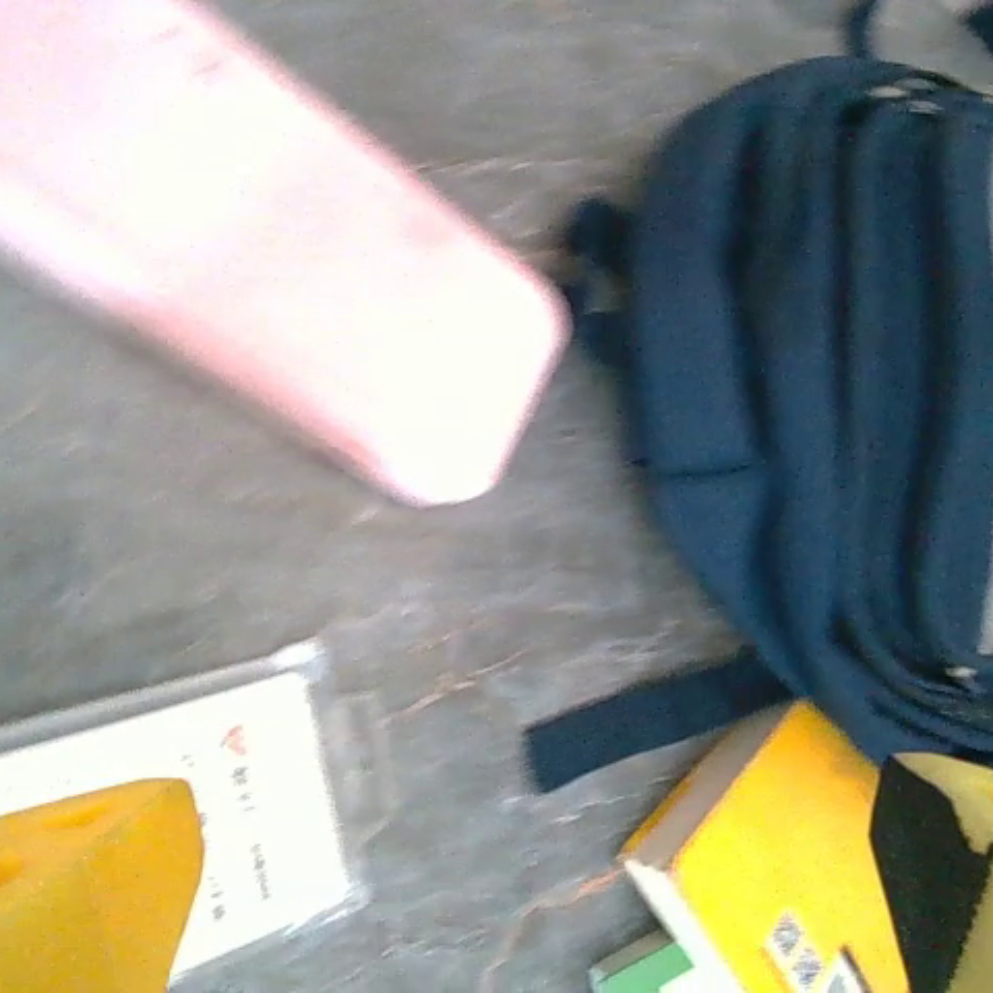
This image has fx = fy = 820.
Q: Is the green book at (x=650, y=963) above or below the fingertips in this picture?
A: below
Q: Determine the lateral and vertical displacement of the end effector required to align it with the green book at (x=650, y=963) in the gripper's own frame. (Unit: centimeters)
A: right by 4.6 cm; down by 22.9 cm
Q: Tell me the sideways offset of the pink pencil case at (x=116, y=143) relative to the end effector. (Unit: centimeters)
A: left by 11.5 cm
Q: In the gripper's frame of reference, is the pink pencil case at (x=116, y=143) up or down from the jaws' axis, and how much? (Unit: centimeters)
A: up by 6.3 cm
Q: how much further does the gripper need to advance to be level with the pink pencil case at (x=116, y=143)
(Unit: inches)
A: 6.7 in
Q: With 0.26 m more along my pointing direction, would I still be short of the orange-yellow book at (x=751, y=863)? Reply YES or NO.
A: NO
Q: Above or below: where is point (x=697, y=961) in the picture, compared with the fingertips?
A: below
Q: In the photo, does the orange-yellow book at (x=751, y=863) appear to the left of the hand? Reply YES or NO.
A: NO
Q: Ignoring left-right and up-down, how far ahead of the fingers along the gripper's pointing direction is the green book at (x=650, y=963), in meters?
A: 0.137 m
